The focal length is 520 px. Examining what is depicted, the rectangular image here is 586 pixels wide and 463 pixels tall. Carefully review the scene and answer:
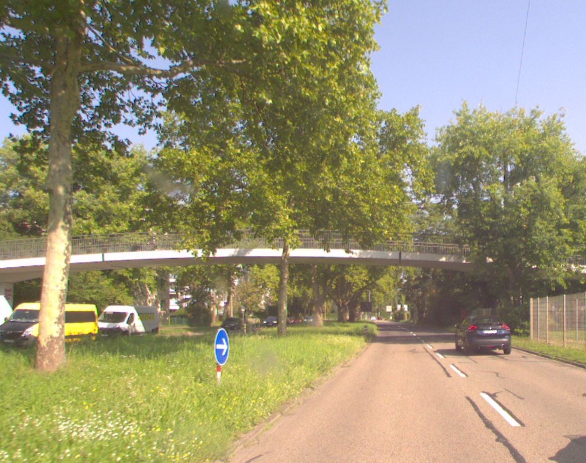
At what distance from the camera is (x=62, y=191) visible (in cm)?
1128

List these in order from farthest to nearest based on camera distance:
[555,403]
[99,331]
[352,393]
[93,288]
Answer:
[93,288] → [99,331] → [352,393] → [555,403]

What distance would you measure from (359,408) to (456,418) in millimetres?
1906

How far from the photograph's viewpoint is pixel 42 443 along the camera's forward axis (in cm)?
516

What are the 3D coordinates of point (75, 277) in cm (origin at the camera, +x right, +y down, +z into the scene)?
(-1694, 405, 4684)

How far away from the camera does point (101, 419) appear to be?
601 centimetres

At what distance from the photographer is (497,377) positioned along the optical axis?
11.8 m

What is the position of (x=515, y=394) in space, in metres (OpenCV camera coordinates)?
(4.26, 3.03, 9.10)

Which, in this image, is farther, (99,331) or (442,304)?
(442,304)

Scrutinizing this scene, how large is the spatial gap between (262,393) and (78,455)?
4.31 m

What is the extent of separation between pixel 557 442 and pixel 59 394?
20.0ft

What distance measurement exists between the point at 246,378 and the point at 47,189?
5.13 meters

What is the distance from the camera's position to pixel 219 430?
614 cm

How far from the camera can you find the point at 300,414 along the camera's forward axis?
8.19 metres

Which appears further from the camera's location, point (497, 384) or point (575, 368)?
point (575, 368)

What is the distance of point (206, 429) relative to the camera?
5.75m

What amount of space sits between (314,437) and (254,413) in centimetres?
120

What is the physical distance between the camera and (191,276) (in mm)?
70615

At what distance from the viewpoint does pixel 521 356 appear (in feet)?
57.1

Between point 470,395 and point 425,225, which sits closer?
point 470,395

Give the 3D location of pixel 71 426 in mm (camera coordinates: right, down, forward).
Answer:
(-2245, 2036, 5834)

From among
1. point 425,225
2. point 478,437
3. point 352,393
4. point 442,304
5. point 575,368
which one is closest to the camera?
point 478,437

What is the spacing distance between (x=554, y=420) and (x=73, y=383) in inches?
290
